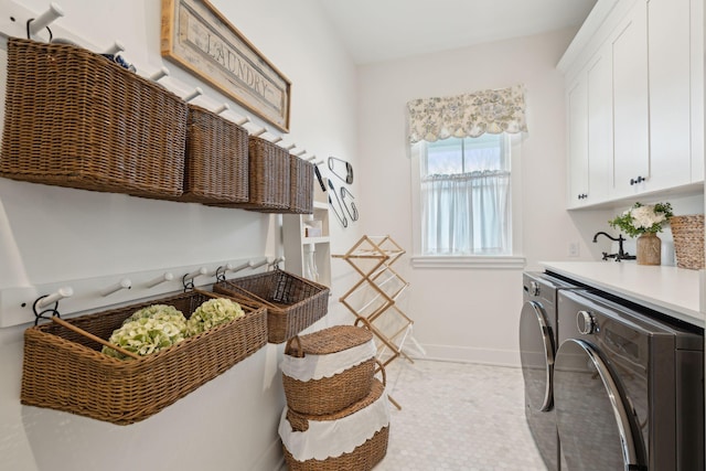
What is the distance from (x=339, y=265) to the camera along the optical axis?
8.07 feet

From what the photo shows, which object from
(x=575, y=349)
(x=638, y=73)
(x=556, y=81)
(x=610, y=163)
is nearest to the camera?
(x=575, y=349)

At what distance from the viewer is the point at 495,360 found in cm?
277

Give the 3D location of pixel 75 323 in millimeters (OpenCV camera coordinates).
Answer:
(-634, 202, 735)

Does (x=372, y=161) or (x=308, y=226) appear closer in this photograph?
(x=308, y=226)

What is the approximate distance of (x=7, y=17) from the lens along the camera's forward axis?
636 mm

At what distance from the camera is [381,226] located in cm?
310

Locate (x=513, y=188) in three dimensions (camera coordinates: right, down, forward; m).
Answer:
(1.37, -0.40, 2.74)

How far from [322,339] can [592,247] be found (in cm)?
231

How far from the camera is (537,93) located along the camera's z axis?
2.68 metres

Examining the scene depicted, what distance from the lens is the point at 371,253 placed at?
2.45m

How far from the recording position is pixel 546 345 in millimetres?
1335

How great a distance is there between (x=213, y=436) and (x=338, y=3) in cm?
270

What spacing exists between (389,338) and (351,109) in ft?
7.04

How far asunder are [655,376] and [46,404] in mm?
1255

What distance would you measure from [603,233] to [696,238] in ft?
3.12

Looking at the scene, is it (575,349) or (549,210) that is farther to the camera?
(549,210)

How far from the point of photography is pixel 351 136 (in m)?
2.94

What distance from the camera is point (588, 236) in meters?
2.57

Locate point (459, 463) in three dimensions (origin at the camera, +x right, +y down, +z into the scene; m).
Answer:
(0.54, 1.15, 1.62)

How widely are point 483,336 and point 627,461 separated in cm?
216

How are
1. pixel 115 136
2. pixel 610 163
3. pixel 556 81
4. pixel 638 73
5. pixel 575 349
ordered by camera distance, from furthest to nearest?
1. pixel 556 81
2. pixel 610 163
3. pixel 638 73
4. pixel 575 349
5. pixel 115 136

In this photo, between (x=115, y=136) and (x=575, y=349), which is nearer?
(x=115, y=136)
